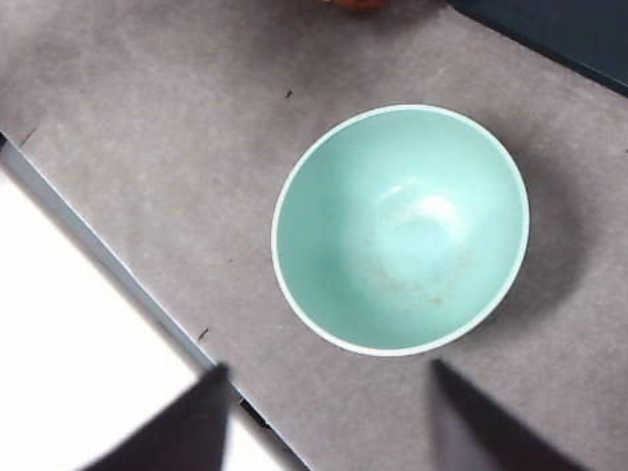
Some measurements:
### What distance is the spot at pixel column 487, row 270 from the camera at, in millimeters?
approximately 286 mm

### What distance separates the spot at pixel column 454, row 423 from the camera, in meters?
approximately 0.098 m

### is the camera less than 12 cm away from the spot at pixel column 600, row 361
no

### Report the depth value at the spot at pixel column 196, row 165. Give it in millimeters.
approximately 395 mm

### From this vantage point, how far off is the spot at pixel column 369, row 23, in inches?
approximately 14.9 in

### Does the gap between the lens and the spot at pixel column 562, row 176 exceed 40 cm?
no

